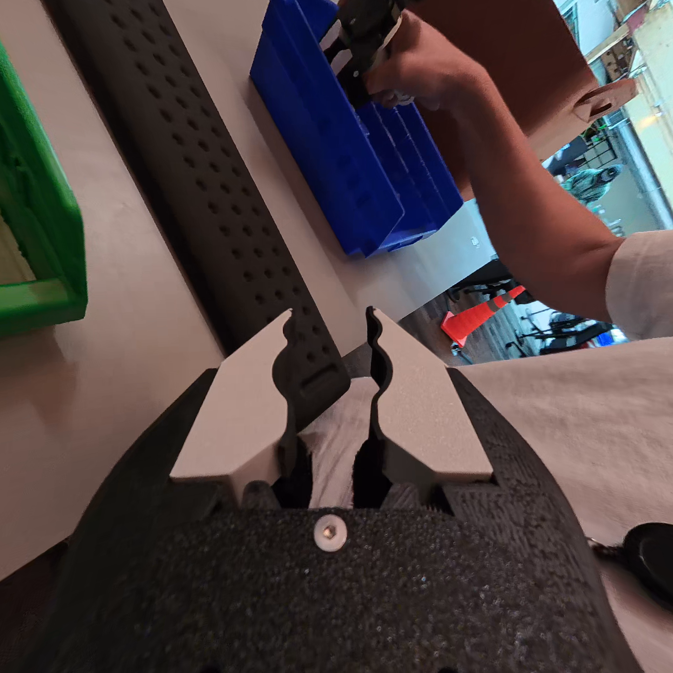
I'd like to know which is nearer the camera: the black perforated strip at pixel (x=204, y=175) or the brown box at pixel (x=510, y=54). The black perforated strip
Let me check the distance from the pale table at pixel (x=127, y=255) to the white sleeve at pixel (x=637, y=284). ~44.4 centimeters
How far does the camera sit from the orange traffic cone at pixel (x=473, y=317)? ~251.0 centimeters
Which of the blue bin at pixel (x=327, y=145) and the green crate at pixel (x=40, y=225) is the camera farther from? The blue bin
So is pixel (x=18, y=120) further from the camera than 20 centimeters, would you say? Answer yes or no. No
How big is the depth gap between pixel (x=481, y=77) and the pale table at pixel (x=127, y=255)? ~9.4 centimeters
